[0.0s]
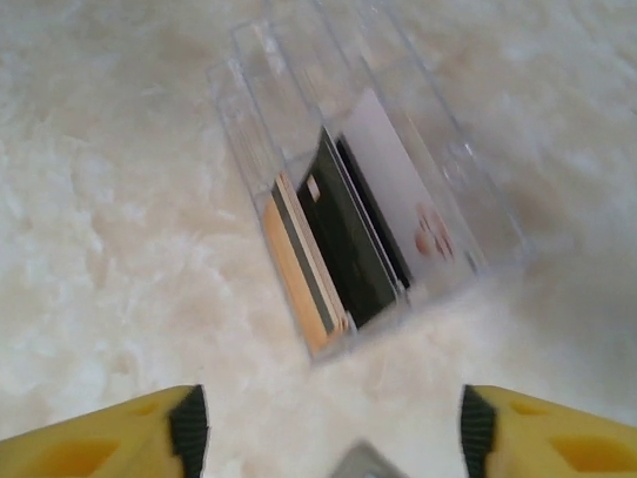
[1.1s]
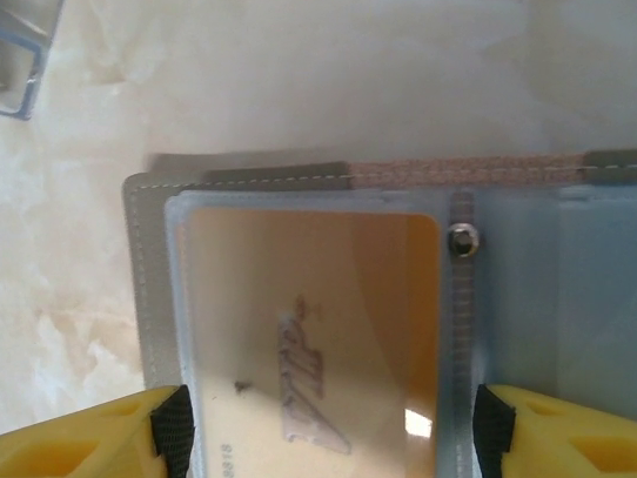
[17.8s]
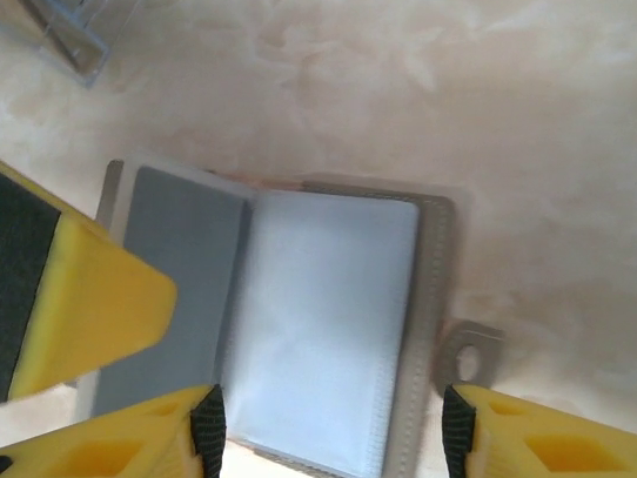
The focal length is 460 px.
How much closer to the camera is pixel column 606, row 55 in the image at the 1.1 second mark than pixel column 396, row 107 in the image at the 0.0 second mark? 23.1cm
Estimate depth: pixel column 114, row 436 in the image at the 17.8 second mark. 7.2cm
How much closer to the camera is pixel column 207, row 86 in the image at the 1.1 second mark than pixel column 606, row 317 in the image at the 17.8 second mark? 2.9cm
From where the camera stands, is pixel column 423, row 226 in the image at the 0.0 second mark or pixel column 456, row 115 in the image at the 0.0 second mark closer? pixel column 423, row 226 in the image at the 0.0 second mark
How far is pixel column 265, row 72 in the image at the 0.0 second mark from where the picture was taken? 32.9cm
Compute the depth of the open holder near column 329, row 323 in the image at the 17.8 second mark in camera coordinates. 16.2cm
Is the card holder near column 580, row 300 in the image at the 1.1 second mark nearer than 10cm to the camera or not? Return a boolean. true
